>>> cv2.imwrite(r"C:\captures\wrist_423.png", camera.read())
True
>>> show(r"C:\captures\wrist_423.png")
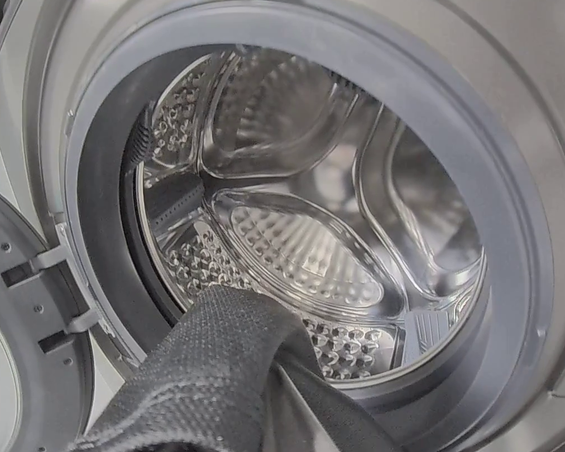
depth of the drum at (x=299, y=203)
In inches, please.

Its depth is about 17.7 inches.

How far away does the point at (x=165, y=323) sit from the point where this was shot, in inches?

About 11.5 inches from the camera.

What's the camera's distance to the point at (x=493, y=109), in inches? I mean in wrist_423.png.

Around 3.0 inches.

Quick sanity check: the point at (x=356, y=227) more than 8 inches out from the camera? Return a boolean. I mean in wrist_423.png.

true

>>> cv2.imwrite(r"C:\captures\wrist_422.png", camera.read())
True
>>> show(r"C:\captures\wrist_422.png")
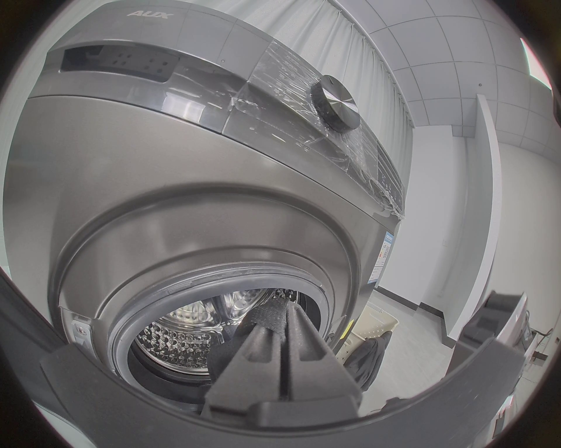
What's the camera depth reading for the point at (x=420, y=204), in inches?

Roughly 67.7 inches.

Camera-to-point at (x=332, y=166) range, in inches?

Somewhere near 5.5 inches.

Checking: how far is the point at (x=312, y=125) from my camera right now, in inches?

About 4.3 inches.

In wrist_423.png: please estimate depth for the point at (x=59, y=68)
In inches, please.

It's 6.1 inches away.

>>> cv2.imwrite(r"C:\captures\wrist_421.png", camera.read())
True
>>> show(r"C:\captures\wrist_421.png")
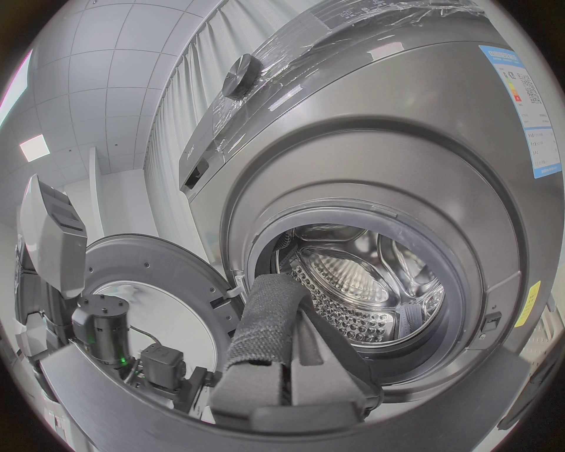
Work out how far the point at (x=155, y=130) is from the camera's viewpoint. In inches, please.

I'd estimate 79.8 inches.

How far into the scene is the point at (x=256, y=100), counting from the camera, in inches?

Somewhere near 5.3 inches.

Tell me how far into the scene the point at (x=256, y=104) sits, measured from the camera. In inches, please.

Maybe 5.5 inches.

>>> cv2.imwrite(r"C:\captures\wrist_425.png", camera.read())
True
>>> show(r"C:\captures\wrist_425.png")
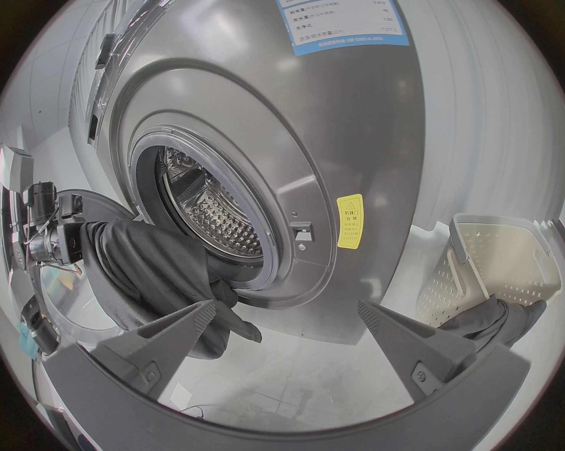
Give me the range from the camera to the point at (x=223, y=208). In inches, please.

22.8 inches.

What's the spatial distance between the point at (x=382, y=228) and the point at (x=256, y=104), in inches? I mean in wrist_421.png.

I'd say 6.9 inches.

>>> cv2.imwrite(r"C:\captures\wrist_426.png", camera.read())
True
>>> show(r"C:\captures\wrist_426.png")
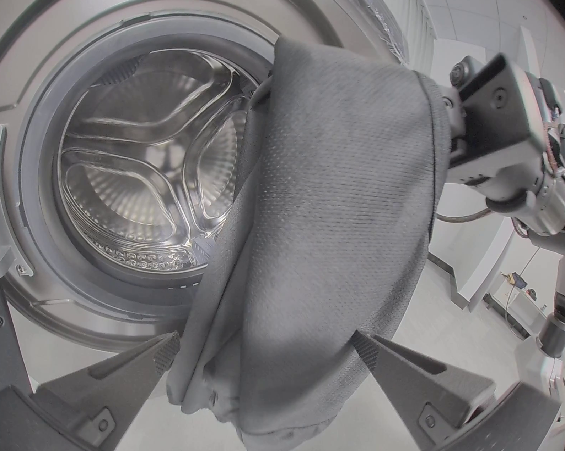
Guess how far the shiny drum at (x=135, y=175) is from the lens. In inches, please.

Maybe 12.7 inches.

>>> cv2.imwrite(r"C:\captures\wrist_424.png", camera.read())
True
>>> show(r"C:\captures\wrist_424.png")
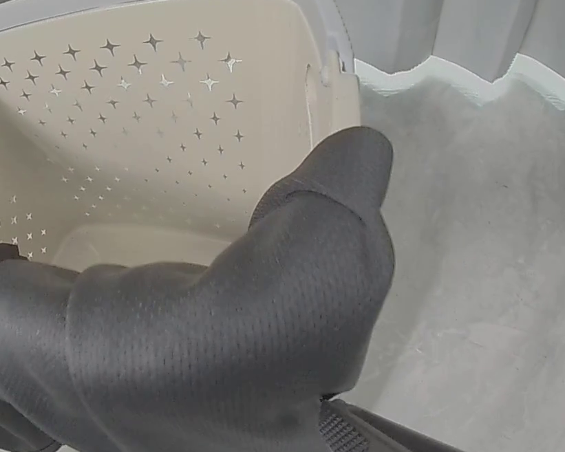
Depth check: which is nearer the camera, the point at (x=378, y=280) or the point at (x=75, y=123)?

Going with the point at (x=378, y=280).

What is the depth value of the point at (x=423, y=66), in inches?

Roughly 28.0 inches from the viewpoint.

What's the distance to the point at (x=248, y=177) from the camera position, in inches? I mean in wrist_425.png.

Estimated at 5.4 inches.

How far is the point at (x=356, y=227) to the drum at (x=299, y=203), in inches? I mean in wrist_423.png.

roughly 3.7 inches

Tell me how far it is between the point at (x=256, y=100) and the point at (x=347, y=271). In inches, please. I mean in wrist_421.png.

roughly 19.7 inches

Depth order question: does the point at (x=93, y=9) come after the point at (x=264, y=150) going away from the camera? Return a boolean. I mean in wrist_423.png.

false

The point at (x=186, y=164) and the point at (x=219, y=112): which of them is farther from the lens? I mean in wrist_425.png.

The point at (x=186, y=164) is the farther one.

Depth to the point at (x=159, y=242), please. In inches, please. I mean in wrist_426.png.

Maybe 17.0 inches.

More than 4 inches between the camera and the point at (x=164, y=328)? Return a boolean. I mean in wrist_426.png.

true

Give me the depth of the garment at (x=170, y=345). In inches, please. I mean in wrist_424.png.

Looks like 2.8 inches.

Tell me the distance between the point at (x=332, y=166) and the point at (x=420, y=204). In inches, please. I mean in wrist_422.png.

Approximately 100.5 inches.

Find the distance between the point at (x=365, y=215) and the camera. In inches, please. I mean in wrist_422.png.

It's roughly 7.6 inches from the lens.

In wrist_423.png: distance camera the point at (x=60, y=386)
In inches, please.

Estimated at 9.1 inches.

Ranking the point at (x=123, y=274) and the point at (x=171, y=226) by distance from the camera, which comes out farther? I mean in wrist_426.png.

Probably the point at (x=171, y=226).

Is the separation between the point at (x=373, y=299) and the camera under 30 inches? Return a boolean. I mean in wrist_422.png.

false

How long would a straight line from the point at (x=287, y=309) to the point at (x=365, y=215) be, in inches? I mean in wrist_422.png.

Somewhere around 6.8 inches.

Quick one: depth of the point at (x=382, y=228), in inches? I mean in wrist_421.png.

Maybe 4.5 inches.

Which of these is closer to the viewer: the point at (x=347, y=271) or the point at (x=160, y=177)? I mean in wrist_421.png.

The closer one is the point at (x=347, y=271).

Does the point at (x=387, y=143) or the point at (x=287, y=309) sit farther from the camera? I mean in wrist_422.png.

The point at (x=387, y=143) is the farther one.

